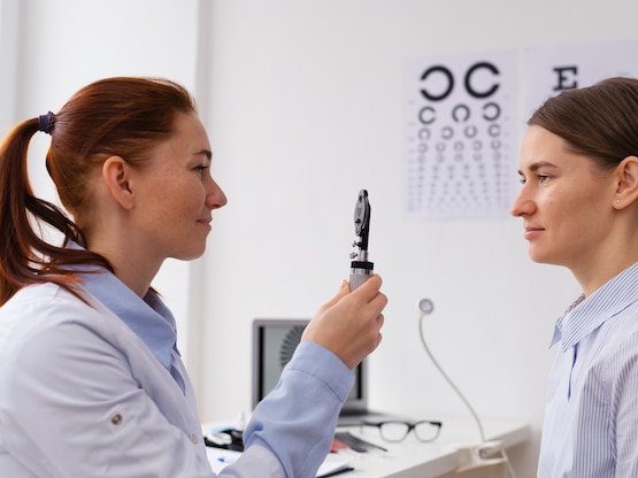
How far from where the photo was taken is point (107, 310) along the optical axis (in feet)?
3.55

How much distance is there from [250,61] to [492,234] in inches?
40.1

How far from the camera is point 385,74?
8.95 ft

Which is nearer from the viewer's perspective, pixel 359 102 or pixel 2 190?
pixel 2 190

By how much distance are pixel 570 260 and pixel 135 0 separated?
2067 mm

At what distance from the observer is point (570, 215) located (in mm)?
1326

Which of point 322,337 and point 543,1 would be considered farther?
point 543,1

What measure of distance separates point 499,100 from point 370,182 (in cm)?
47

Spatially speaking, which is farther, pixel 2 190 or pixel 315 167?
pixel 315 167

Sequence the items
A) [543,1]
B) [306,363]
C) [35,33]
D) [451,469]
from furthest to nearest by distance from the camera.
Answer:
[35,33]
[543,1]
[451,469]
[306,363]

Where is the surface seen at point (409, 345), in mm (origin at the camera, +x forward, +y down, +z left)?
(2656, 327, -279)

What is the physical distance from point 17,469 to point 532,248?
830 millimetres

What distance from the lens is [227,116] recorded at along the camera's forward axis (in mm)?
2954

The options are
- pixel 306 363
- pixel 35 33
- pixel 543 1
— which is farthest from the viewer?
pixel 35 33

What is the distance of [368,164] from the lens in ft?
8.95

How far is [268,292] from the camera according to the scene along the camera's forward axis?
285 centimetres

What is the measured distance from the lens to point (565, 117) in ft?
4.40

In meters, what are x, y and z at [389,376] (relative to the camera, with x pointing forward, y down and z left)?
(2.68, 0.43, -0.22)

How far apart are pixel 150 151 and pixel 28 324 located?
303 millimetres

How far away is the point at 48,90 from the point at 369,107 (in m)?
1.11

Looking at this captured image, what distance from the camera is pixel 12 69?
117 inches

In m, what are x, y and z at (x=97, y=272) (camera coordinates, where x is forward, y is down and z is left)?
(1.13, 0.04, 0.29)

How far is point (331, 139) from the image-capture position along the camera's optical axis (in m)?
2.78
